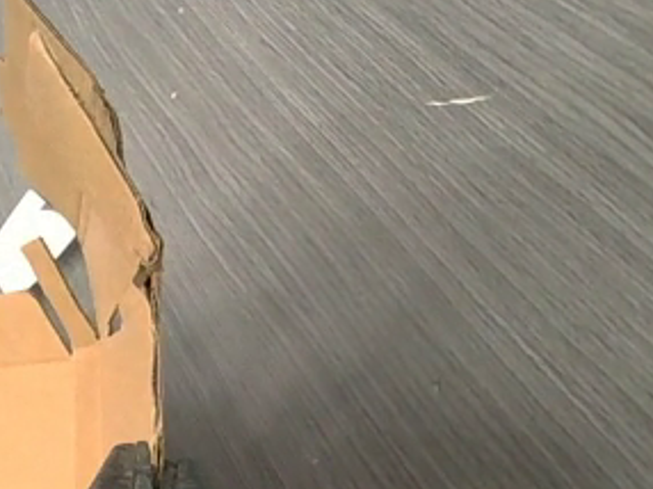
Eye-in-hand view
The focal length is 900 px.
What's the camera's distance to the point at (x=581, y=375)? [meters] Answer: 0.286 m
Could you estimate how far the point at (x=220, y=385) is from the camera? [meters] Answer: 0.355 m
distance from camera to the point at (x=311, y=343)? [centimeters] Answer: 34.2 cm
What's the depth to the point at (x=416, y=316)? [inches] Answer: 12.8 in
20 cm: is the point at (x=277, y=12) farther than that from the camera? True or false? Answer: true
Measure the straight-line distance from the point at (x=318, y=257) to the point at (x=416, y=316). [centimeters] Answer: 5.3 cm
